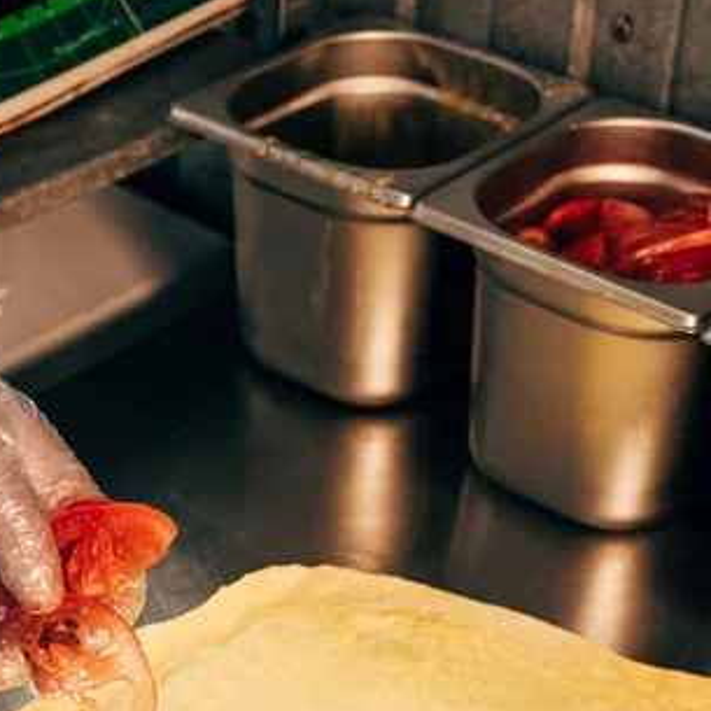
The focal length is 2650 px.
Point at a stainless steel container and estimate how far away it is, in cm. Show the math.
Position in the image: (360, 199)
Edge pixels: (318, 385), (402, 26)
Span in the image = √((402 - 318)² + (385 - 26)²) = 369 px
True span ≈ 20.4 cm
Depth = focal length · true span / span in the image = 2650 · 20.4 / 369 = 146.5 cm
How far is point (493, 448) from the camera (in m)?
1.414
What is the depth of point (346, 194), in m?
1.386
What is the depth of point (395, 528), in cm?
141.7
